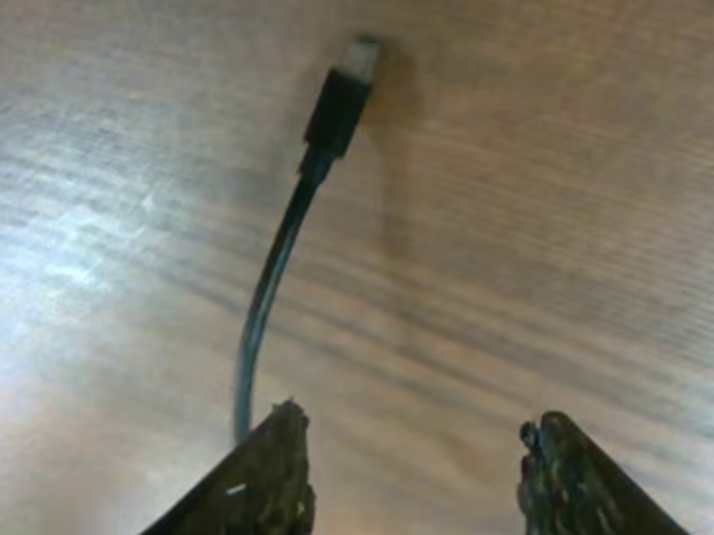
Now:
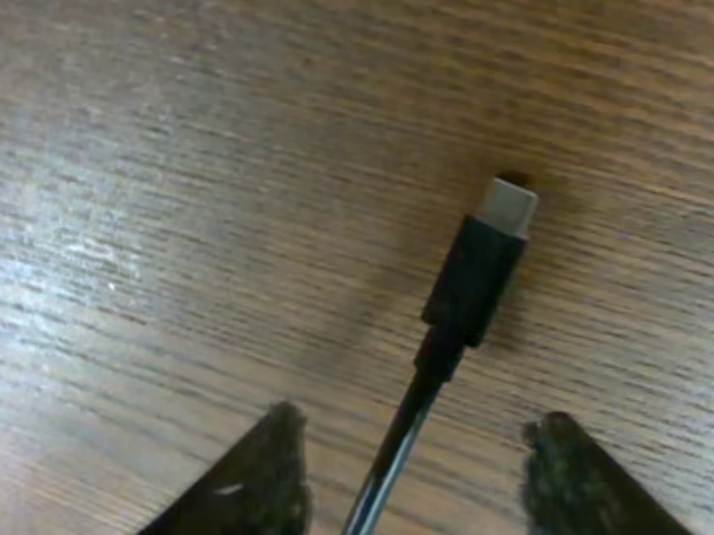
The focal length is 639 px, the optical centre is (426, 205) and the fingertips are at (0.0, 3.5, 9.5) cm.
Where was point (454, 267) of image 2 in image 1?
[321, 108]
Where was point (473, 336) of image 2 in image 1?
[337, 154]
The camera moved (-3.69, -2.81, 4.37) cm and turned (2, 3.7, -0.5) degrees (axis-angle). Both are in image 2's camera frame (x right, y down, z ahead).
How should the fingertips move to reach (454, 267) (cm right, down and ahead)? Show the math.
In image 1: (321, 108)
Lens distortion: small
Without the rotation = (321, 108) rotated by (-2, -3.7, 0.5) degrees = (279, 129)
Parallax in x = 279 - 454 = -175 px
Pixels from centre = 279 - 426 = -147 px
Depth = (focal length * move right - pixels from centre * move ahead) / parallax = (639 * (-3.69) - (-147) * 4.37) / (-175) = (-2357.91 - (-642.39)) / (-175) = -1715.52 / (-175) = 9.8 cm
Right of the camera = (x - centre x) * depth / focal length = (454 - 426) * 9.8 / 639 = 0.4 cm
Down from the camera = (y - centre y) * depth / focal length = (267 - 205) * 9.8 / 639 = 1.0 cm
Offset = (right, down, depth) - fingertips = (0.4, 1.0, 9.8) - (0.0, 3.5, 9.5) = (0.4, -2.5, 0.3) cm
Is that point where the fingertips would close? no
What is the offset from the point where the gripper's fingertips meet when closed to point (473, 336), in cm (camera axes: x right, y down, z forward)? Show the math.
In image 1: (337, 154)
Lens distortion: small
Without the rotation = (337, 154) rotated by (-2, -3.7, 0.5) degrees = (295, 175)
Parallax in x = 295 - 473 = -178 px
Pixels from centre = 295 - 426 = -131 px
Depth = (focal length * move right - pixels from centre * move ahead) / parallax = (639 * (-3.69) - (-131) * 4.37) / (-178) = (-2357.91 - (-572.47)) / (-178) = -1785.44 / (-178) = 10.0 cm
Right of the camera = (x - centre x) * depth / focal length = (473 - 426) * 10.0 / 639 = 0.7 cm
Down from the camera = (y - centre y) * depth / focal length = (336 - 205) * 10.0 / 639 = 2.1 cm
Offset = (right, down, depth) - fingertips = (0.7, 2.1, 10.0) - (0.0, 3.5, 9.5) = (0.7, -1.4, 0.5) cm
Is that point where the fingertips would close? maybe
